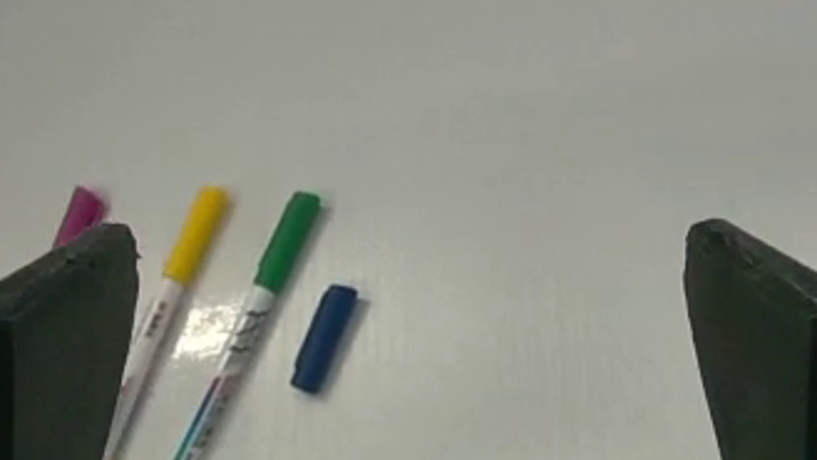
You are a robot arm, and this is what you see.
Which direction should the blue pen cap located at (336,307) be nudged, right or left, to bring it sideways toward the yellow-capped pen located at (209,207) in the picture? left
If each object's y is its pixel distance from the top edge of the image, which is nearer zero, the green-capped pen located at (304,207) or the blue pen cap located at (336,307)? the green-capped pen
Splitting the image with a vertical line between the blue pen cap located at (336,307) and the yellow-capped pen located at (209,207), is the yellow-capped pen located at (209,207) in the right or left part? left
